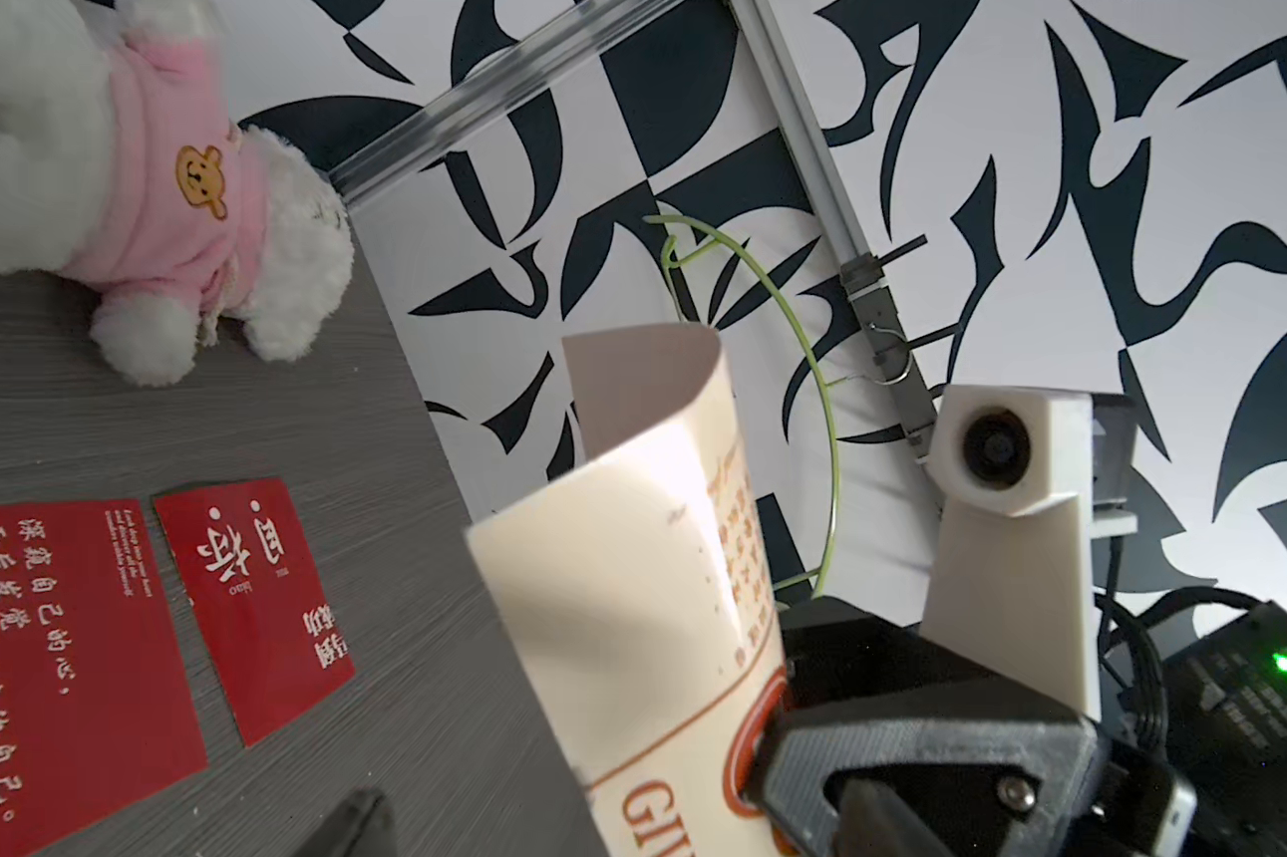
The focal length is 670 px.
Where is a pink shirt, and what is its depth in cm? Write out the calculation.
Pixel: (178, 237)
Edges: (156, 293), (207, 44)
Size in pixels = sqrt((207 - 156)**2 + (293 - 44)**2) = 254 px
Actual size ~ 14.7 cm
Depth = focal length * actual size / size in pixels = 670 * 14.7 / 254 = 38.8 cm
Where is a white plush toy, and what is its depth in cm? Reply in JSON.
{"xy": [92, 170], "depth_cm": 33.8}
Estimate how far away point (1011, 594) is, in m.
0.18
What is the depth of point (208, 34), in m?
0.40
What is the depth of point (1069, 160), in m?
0.58
